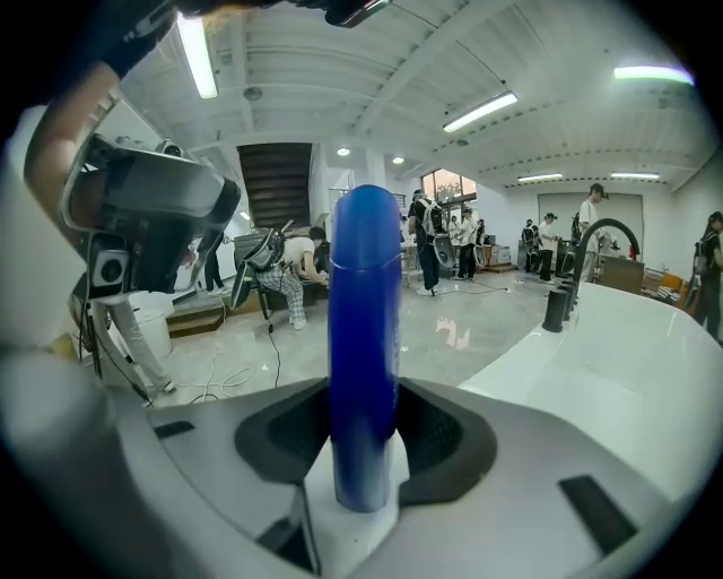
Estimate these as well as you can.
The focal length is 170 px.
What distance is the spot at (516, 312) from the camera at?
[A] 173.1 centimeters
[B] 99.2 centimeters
A
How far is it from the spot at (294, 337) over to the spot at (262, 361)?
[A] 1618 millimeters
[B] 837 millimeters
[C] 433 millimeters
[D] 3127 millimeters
C
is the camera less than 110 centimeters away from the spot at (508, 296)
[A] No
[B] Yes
A
